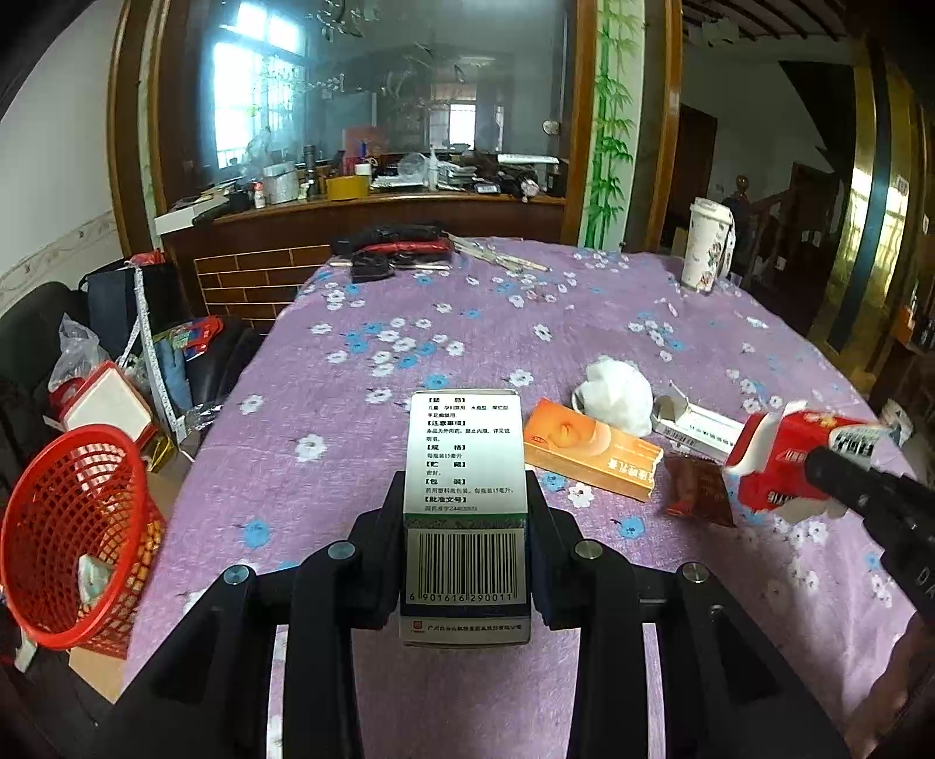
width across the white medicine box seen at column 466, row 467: 3.4 centimetres
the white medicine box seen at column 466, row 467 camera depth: 10.0 centimetres
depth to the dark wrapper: 19.7 centimetres
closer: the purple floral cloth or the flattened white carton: the flattened white carton
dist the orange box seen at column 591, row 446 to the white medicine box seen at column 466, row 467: 16.1 centimetres
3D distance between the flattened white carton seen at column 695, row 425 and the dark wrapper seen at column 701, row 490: 9.2 centimetres
